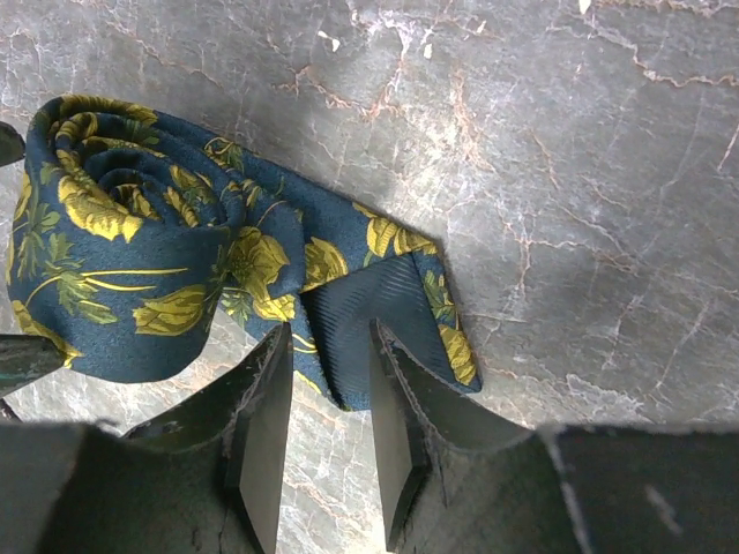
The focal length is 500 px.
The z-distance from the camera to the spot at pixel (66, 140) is 14 centimeters.
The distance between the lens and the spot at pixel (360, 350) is 17 centimeters.
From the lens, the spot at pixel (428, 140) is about 15 centimeters away.
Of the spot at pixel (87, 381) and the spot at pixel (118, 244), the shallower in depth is the spot at pixel (118, 244).
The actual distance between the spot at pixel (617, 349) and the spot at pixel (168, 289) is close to 13 centimeters.
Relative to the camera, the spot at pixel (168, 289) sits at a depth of 13 centimeters.
